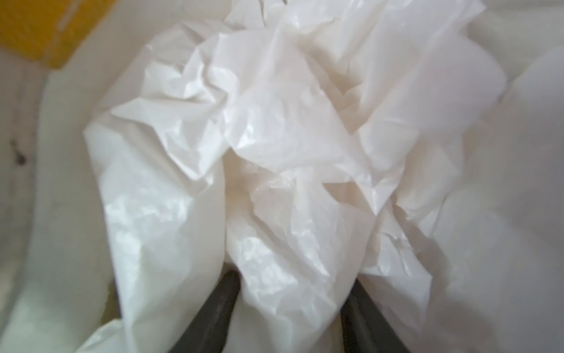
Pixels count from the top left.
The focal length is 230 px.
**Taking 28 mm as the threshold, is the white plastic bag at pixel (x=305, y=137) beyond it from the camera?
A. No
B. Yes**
B

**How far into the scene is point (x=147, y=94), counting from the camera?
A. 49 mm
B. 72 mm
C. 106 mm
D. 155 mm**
B

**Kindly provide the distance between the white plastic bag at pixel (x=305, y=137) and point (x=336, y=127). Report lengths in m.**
0.010 m

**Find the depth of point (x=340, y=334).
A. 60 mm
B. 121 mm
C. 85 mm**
C

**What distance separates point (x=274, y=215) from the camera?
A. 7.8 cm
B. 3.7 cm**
A

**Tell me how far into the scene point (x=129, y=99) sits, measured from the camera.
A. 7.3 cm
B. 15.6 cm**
A

